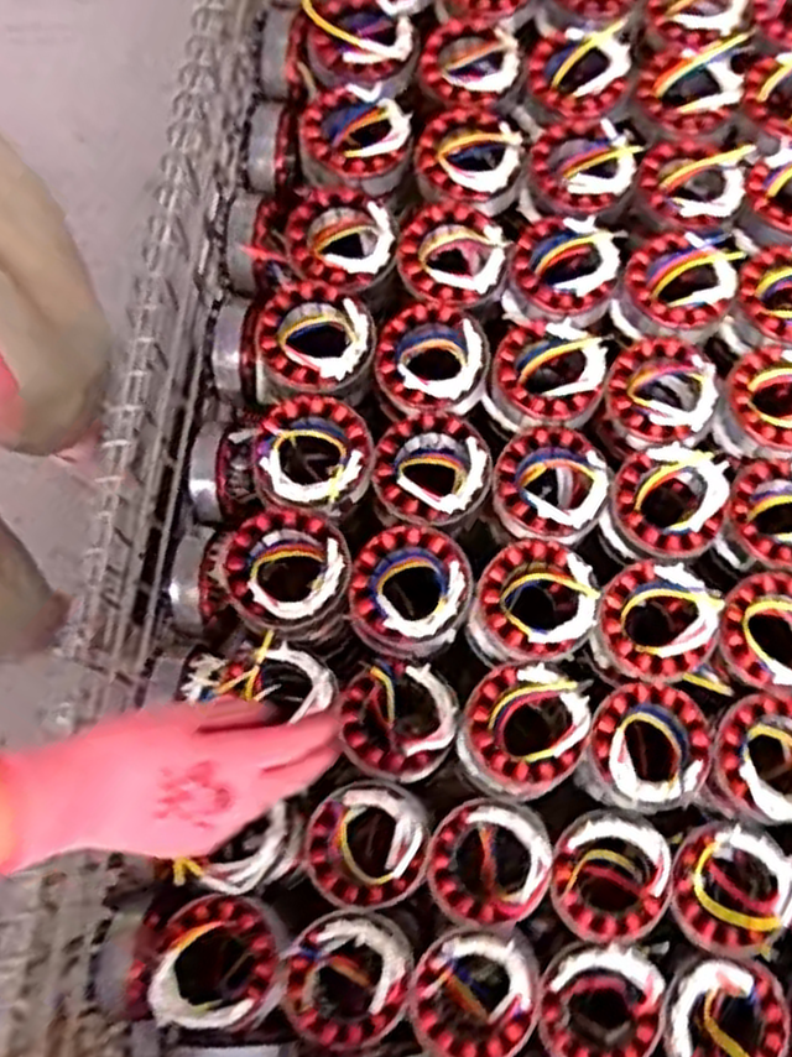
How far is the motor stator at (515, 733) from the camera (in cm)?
69.2
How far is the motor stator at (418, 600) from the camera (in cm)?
70.8
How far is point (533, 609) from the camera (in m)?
0.684
